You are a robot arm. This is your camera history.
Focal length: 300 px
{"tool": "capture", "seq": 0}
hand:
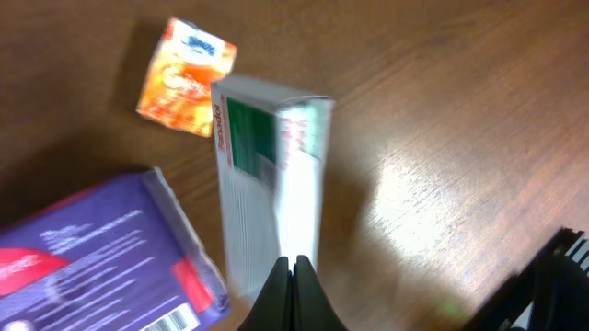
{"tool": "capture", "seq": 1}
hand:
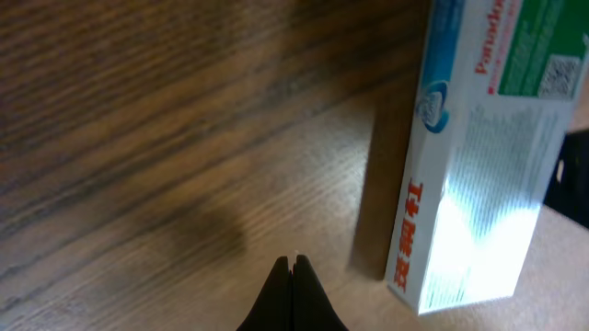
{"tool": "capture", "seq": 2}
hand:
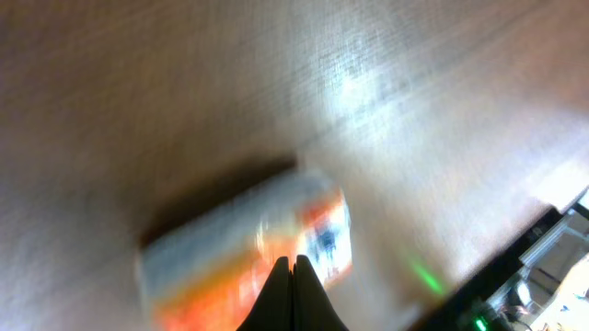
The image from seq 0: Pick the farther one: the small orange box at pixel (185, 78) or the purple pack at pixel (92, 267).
The small orange box.
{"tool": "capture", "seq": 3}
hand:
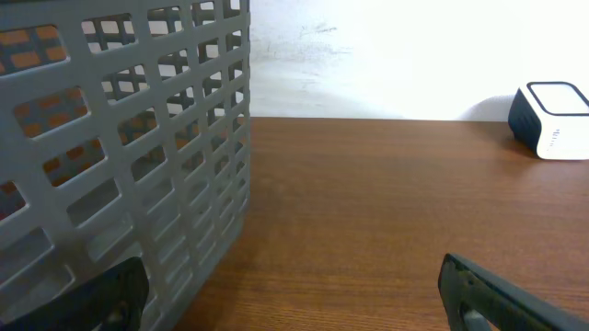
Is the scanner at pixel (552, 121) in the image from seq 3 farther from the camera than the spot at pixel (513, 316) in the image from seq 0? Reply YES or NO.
YES.
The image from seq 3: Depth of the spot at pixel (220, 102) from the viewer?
231 millimetres.
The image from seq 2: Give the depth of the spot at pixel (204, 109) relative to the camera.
89 millimetres.
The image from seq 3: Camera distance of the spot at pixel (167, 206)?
194 millimetres.
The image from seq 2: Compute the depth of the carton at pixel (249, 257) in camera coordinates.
100 millimetres.
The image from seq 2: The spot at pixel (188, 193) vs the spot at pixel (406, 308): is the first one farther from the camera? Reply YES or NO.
NO.
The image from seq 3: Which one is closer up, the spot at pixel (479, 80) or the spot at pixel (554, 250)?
The spot at pixel (554, 250).
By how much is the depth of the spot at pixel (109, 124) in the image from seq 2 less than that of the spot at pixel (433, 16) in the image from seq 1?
22 millimetres.
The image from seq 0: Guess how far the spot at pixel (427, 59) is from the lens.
326 millimetres.
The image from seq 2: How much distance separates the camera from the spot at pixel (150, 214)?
96 millimetres.
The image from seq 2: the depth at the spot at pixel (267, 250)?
102 millimetres.
